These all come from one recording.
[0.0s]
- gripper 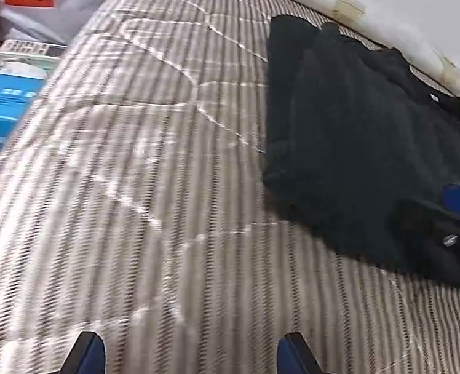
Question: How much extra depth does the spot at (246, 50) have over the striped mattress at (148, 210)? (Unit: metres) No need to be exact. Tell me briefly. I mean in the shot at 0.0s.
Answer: My estimate is 0.17 m.

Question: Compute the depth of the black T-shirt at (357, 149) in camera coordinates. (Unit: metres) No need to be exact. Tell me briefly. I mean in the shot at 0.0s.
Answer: About 0.25 m from the camera.

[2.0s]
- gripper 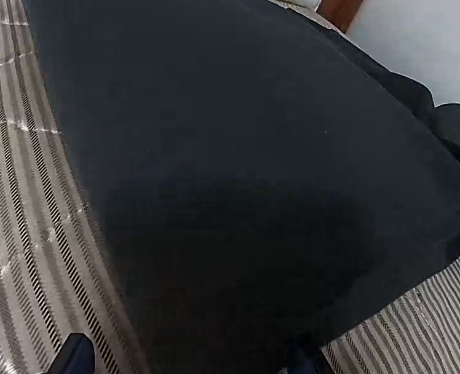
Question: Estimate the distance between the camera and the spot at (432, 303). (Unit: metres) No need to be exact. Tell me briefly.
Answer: It's roughly 0.21 m from the lens.

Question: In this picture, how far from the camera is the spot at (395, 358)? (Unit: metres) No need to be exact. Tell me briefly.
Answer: Close to 0.17 m.

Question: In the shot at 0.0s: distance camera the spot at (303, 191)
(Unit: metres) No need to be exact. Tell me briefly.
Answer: 0.21 m, roughly.

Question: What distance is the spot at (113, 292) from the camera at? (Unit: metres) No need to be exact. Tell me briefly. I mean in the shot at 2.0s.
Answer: Looks like 0.14 m.

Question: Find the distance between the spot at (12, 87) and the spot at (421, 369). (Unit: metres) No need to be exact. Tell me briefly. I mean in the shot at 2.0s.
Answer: Looks like 0.29 m.

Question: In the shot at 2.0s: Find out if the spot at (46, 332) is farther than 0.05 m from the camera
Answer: yes

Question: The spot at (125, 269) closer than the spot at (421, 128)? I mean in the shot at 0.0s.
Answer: yes

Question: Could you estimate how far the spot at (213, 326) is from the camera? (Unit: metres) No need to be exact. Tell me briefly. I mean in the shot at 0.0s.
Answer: It's roughly 0.15 m from the lens.

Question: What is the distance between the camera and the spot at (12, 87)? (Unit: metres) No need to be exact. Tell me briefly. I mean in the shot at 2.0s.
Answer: Somewhere near 0.20 m.

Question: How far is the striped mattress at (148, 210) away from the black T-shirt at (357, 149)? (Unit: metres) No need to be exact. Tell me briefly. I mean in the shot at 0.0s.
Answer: I get 0.15 m.

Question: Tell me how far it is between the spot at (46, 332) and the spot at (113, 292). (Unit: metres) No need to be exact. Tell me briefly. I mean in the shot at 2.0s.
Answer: My estimate is 0.03 m.

